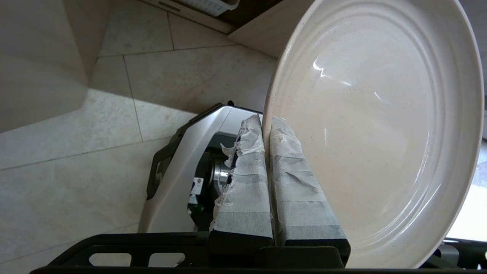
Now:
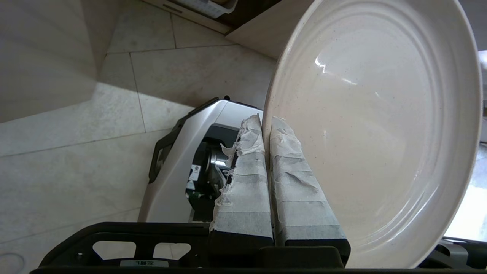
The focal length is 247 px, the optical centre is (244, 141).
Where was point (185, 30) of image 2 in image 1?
[183, 30]
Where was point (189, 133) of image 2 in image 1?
[190, 142]
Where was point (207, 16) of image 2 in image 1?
[207, 15]
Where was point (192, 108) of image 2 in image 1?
[193, 115]
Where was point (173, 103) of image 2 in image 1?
[172, 109]
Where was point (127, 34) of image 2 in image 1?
[120, 35]
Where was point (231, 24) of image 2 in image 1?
[233, 23]
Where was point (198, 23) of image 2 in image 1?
[197, 23]
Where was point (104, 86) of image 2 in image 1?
[96, 93]
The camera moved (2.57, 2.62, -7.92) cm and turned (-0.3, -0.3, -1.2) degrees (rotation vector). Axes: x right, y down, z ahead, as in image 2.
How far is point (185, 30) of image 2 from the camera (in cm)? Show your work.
In image 1: (183, 30)
Lens distortion: small
With the camera's turn undone = (183, 30) rotated by (0.3, 0.3, 1.2) degrees = (187, 27)
Disparity in y = 27 - 30 = -3 px, too small to triangulate
Depth by eye ≈ 101.5 cm
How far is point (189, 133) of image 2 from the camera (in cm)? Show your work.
In image 1: (190, 142)
Lens distortion: small
With the camera's turn undone = (190, 142) rotated by (0.3, 0.3, 1.2) degrees = (191, 140)
Disparity in y = 140 - 133 = 7 px, too small to triangulate
Depth by eye ≈ 86.8 cm
